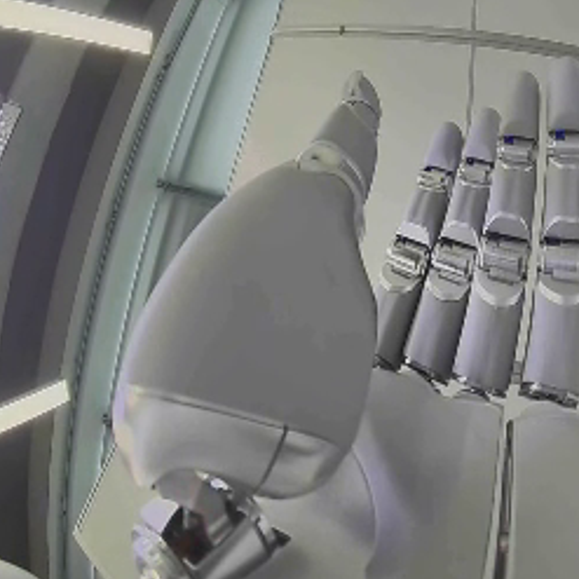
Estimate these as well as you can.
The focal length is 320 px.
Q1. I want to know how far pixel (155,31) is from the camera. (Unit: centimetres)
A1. 151.0 cm

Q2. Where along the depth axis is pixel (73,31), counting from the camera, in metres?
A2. 1.014 m

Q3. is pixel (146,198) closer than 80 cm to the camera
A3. no

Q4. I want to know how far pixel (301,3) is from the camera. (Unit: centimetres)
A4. 113.3 cm

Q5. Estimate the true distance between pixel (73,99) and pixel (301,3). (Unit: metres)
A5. 1.449 m

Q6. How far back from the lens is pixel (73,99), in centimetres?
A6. 155.0 cm

